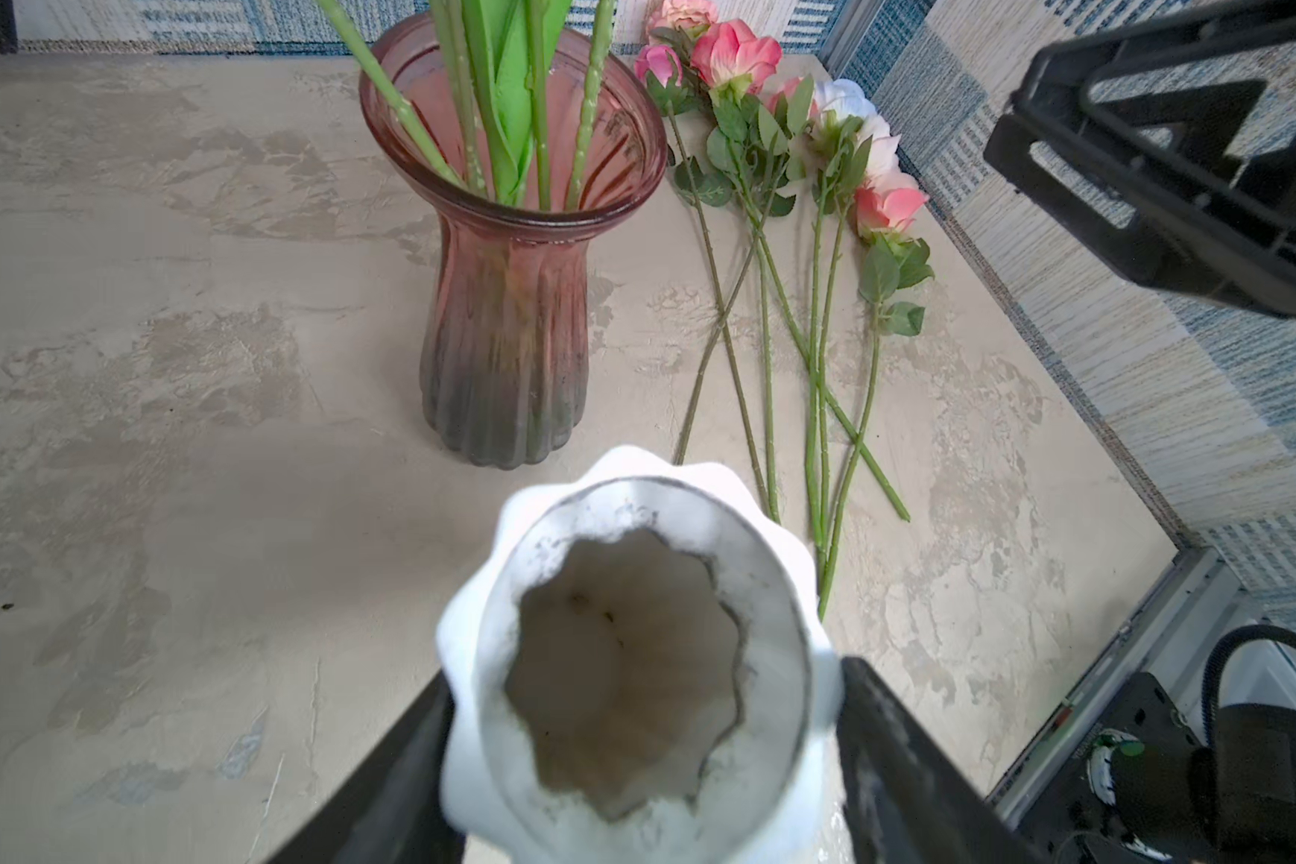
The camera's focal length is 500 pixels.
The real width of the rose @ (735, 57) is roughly 3.1 inches.
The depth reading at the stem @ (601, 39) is 7.0 inches.
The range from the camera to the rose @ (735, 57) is 19.7 inches.
